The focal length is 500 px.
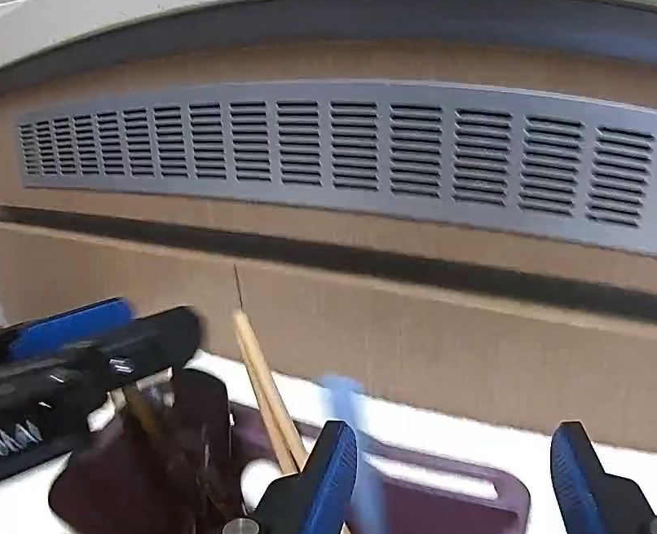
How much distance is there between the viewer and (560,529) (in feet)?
0.786

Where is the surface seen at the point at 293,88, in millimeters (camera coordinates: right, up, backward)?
(-25, 106, -289)

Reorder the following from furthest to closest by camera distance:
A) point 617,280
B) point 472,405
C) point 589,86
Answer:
1. point 472,405
2. point 617,280
3. point 589,86

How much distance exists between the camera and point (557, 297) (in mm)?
280

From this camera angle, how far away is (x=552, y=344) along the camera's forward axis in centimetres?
28.3

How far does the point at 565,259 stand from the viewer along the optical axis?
0.839 feet

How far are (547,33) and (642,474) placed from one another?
27.8 cm

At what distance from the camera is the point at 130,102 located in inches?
14.00

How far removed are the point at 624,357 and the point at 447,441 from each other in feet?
0.439

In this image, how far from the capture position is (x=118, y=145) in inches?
14.94

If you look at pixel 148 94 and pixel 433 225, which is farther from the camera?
pixel 148 94

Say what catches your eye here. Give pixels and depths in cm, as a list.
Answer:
- purple holder [495, 531]: 15.9 cm
- blue spoon [372, 500]: 17.9 cm
- wooden chopsticks [292, 442]: 18.8 cm

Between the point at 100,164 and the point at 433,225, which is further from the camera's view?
the point at 100,164

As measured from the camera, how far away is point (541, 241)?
0.259m

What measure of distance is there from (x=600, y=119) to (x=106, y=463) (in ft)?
0.944

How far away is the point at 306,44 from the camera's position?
0.899 ft

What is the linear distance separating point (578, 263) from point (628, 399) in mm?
104

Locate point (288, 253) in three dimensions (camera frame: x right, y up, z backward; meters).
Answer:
(-0.029, 0.009, -0.360)
